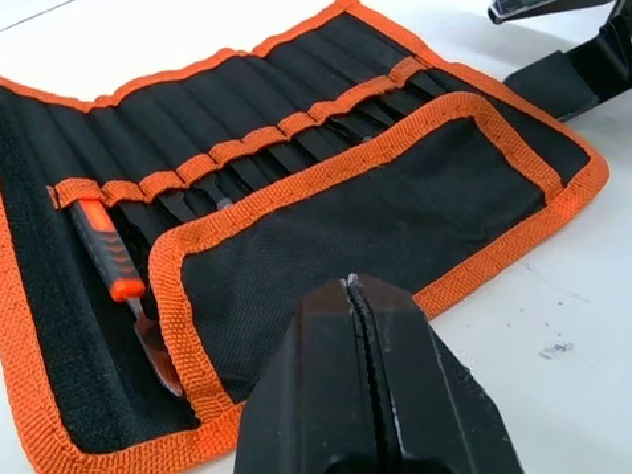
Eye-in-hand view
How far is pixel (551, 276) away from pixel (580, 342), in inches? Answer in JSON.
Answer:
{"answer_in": 1.0}
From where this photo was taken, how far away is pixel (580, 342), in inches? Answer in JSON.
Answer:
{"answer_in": 5.9}
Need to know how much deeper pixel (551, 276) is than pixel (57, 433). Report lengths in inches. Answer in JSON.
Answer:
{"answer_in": 1.7}
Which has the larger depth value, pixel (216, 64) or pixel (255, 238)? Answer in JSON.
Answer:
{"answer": "pixel (216, 64)"}
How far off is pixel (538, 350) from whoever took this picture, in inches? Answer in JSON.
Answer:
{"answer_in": 5.8}
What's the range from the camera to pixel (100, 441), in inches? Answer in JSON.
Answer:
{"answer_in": 4.9}
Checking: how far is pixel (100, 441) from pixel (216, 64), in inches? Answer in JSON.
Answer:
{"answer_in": 6.8}
